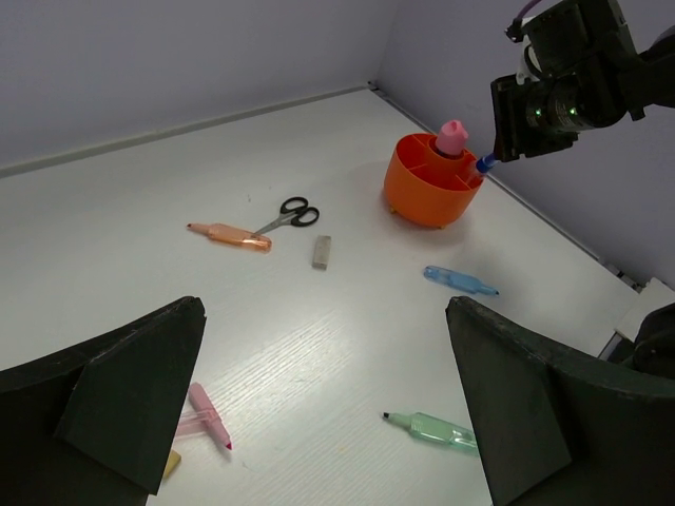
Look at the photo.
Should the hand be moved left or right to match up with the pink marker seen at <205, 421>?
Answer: left
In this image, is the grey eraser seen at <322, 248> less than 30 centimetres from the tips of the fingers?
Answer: no
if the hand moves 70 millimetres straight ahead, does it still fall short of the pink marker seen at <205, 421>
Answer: no
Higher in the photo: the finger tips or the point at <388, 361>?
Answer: the finger tips
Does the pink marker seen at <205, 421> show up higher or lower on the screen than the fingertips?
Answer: lower
